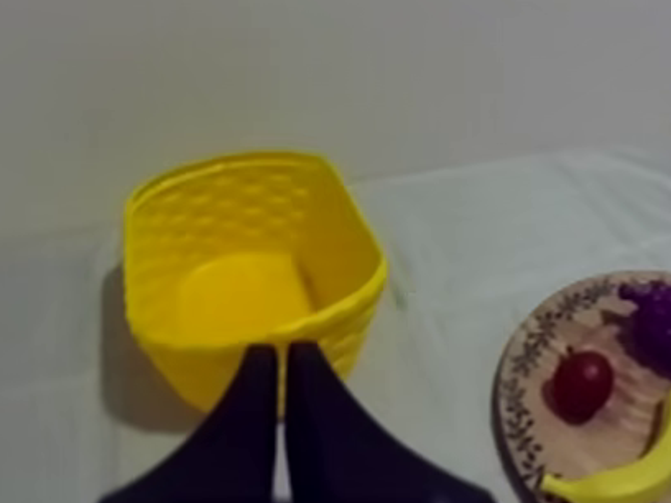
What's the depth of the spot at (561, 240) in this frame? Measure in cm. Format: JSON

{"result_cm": 65.0}

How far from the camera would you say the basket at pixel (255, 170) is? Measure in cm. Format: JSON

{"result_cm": 59.3}

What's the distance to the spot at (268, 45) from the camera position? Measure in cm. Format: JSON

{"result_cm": 61.9}

